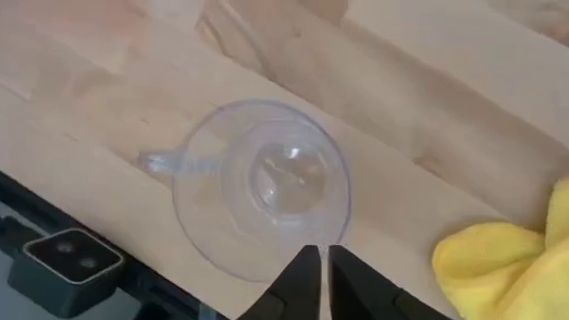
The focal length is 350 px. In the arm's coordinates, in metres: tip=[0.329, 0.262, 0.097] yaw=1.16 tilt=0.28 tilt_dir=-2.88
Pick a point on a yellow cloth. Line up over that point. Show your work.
Yellow cloth: pixel (530, 282)
Spot straight below the gripper: (344, 204)
Offset right in the picture ~ 0.101 m
Offset up in the picture ~ -0.036 m
Picture right, in the arm's axes = (cos(yaw), sin(yaw)) = (cos(1.16), sin(1.16)) = (0.399, 0.917)
Picture up, in the arm's axes = (-sin(yaw), cos(yaw)) = (-0.917, 0.399)
Move = offset right * picture right + offset up * picture up = 0.101 * (0.399, 0.917) + (-0.036) * (-0.917, 0.399) = (0.073, 0.078) m
Target = tip + move = (0.329, 0.262) + (0.073, 0.078) = (0.402, 0.340) m
Length of the move = sqrt(0.073**2 + 0.078**2) = 0.107 m
Lined up before the move (within 0.02 m)? 0.107 >= 0.02, so no
